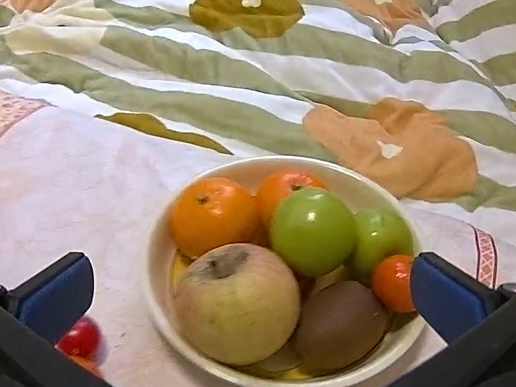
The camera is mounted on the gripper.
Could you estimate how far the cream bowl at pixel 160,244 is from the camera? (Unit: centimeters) roughly 34.4 cm
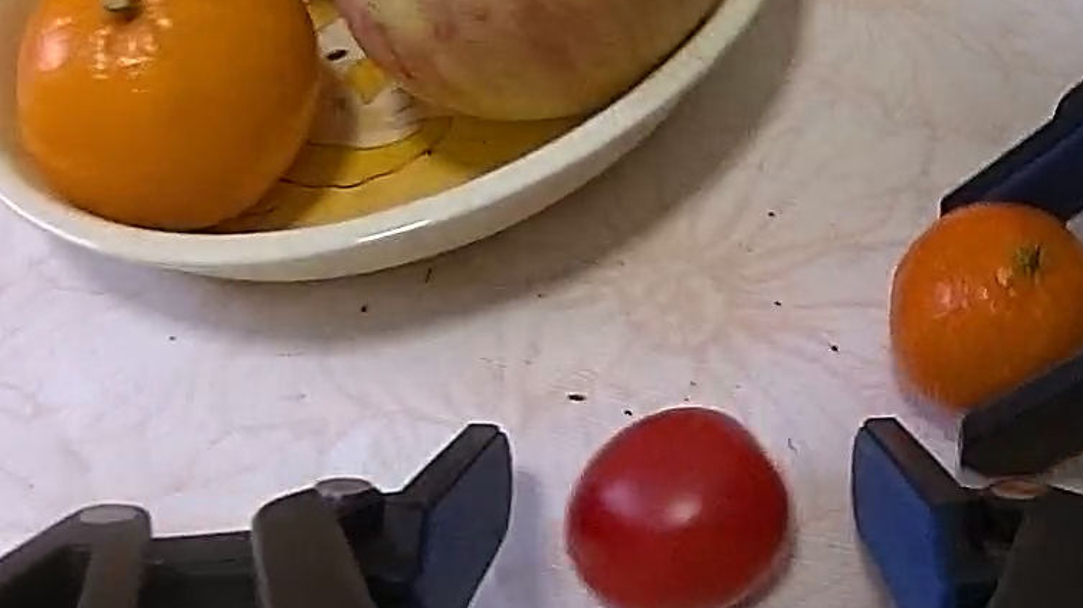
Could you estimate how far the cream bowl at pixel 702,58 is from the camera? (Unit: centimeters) roughly 18.4 cm
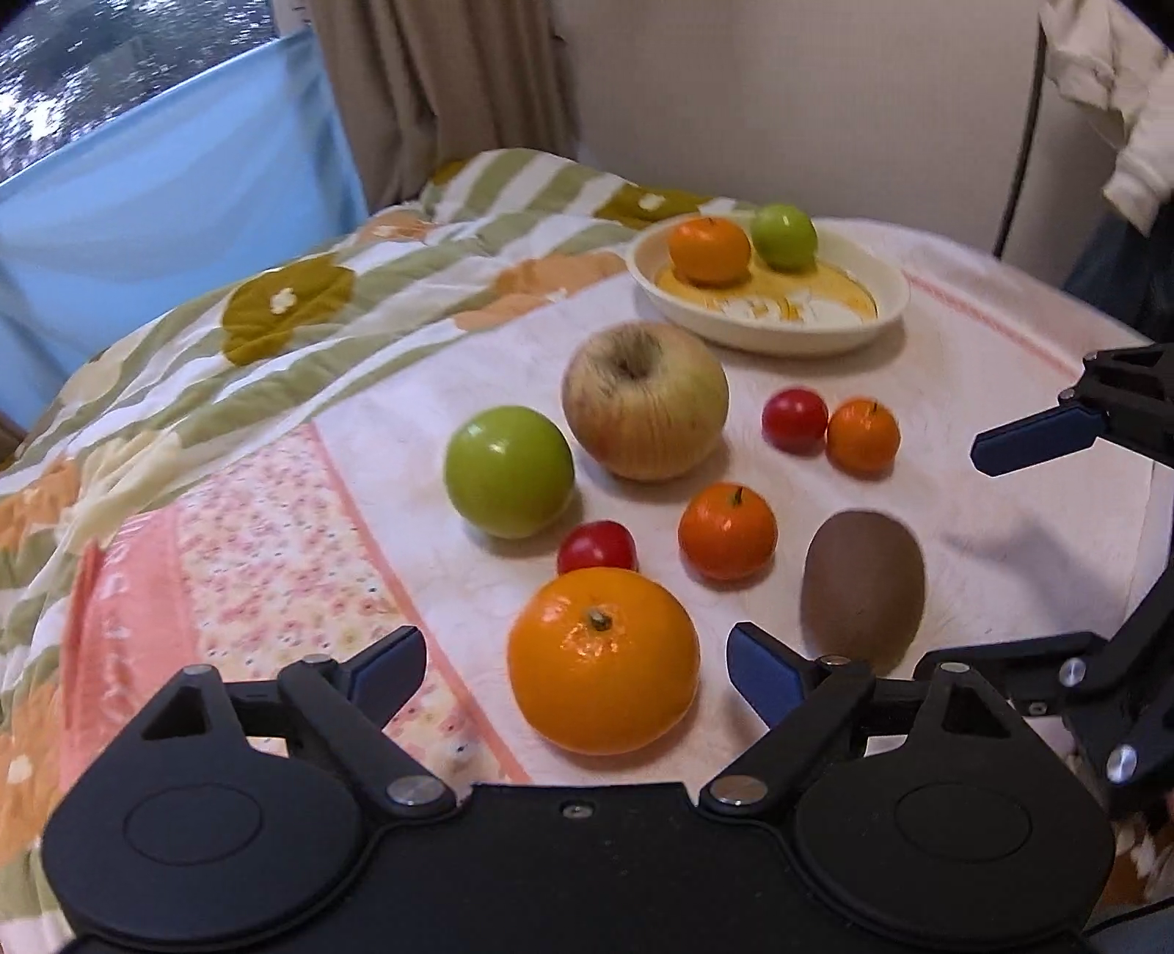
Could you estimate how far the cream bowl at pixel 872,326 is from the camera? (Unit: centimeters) roughly 27.1 cm
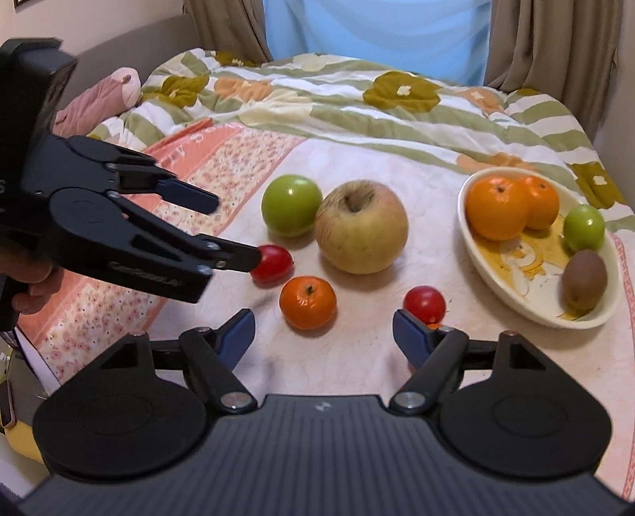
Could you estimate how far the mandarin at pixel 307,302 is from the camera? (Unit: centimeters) roughly 19.6 cm
